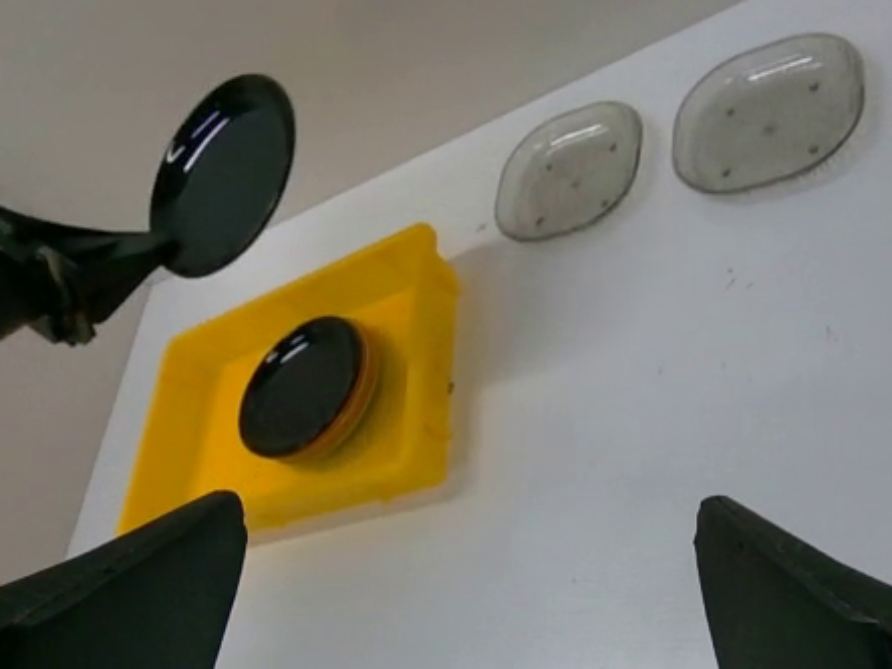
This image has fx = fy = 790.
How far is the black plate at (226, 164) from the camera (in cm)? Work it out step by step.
Actual size ≈ 14.2 cm
Edges: (185, 275), (260, 75)
Size in the image = sqrt((260 - 185)^2 + (275 - 75)^2) = 214 px
Distance = focal length * actual size / size in the image = 790 * 14.2 / 214 = 52.4 cm
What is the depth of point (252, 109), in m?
0.532
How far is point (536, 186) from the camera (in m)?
0.728
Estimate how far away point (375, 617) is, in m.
0.619
